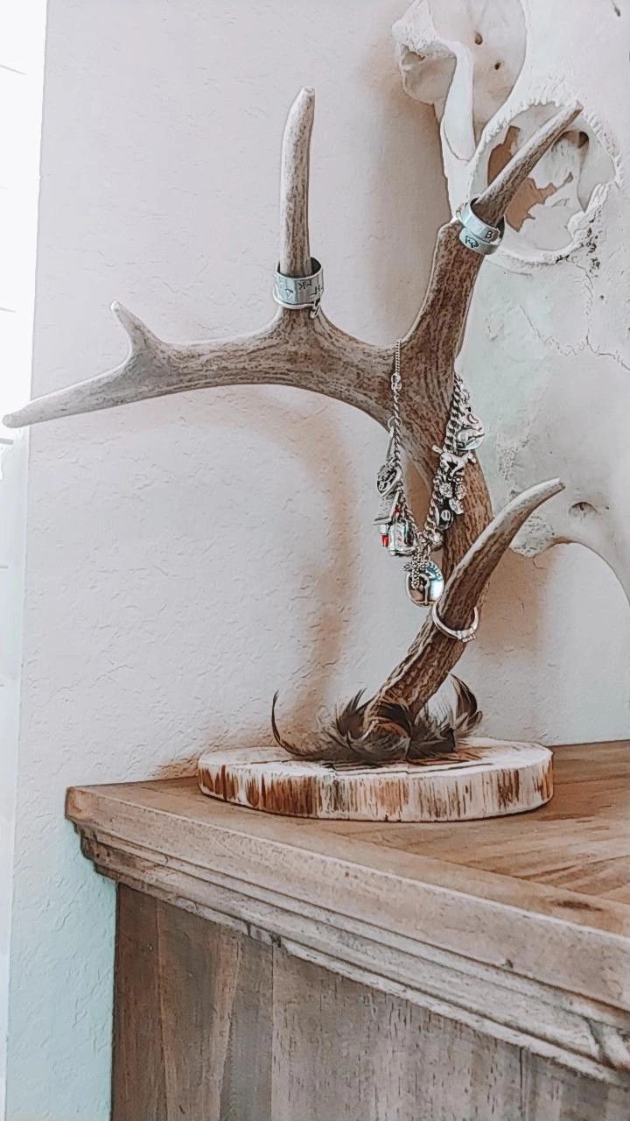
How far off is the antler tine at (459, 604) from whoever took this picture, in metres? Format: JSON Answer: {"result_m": 0.671}
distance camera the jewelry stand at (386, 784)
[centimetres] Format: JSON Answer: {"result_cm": 60.2}
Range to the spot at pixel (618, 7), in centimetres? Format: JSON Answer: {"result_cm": 70.9}
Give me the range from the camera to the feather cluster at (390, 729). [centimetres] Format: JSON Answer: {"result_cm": 65.7}
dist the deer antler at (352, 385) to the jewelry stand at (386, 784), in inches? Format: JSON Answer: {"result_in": 7.1}
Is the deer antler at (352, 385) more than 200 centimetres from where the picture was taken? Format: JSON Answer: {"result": false}
